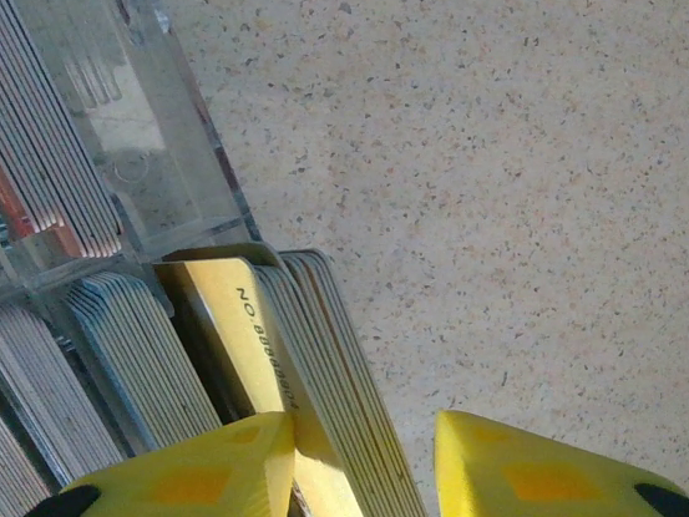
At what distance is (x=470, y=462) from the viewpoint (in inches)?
2.72

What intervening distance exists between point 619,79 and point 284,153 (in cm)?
19.3

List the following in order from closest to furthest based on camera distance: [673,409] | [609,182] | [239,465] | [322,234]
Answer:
[239,465] → [322,234] → [609,182] → [673,409]

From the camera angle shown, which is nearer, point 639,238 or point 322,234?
point 322,234

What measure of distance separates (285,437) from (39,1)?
0.17m

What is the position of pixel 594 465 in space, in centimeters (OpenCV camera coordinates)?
(3.5, 2.9, 6.7)

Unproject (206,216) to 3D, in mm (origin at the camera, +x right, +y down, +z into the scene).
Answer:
(-53, -16, 189)

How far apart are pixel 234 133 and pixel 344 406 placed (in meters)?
0.13

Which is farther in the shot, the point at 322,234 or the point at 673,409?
the point at 673,409

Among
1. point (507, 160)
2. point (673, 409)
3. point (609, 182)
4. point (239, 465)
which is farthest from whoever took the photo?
point (673, 409)

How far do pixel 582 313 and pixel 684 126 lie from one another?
0.13 m

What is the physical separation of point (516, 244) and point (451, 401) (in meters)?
0.09

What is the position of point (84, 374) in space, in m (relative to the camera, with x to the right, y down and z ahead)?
(-0.062, 0.028, 0.117)

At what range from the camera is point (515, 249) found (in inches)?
9.73

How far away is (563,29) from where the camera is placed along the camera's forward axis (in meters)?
0.24

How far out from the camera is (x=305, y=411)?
0.09 meters

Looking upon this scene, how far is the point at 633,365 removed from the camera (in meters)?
0.29

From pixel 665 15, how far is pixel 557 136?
4.10 inches

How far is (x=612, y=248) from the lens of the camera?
10.74 inches

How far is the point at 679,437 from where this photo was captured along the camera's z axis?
0.32 metres

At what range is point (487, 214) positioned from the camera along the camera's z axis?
0.24 metres

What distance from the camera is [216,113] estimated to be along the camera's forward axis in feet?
0.61

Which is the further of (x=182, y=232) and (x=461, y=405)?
(x=461, y=405)
